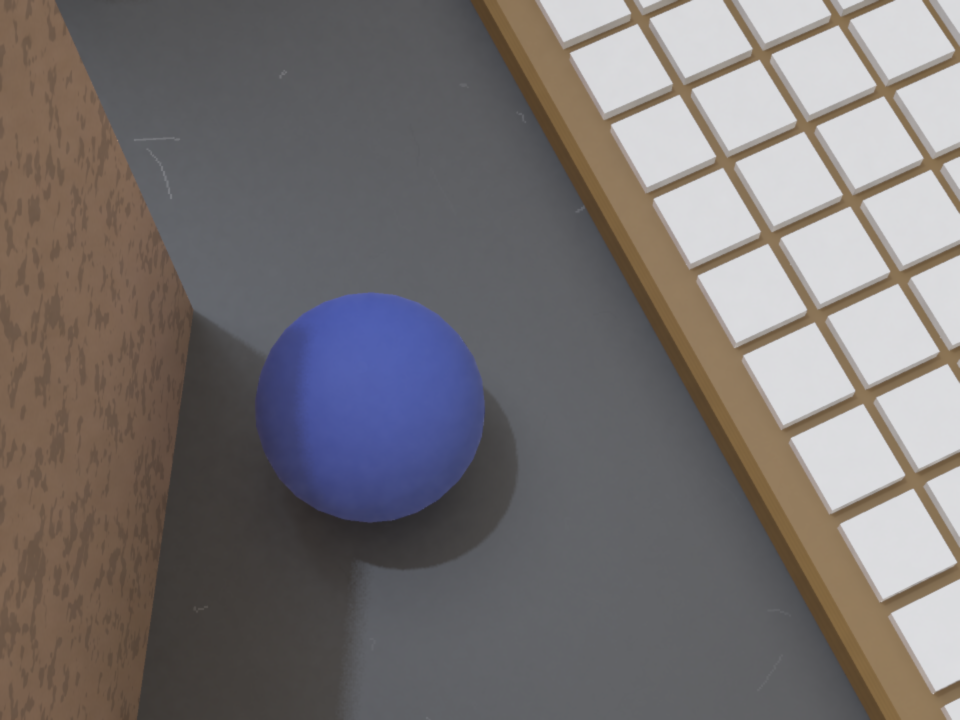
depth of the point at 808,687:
13 inches
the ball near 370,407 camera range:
12 inches
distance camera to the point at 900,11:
14 inches
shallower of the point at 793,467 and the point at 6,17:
the point at 6,17
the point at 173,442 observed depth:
14 inches
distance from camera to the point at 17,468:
10 inches
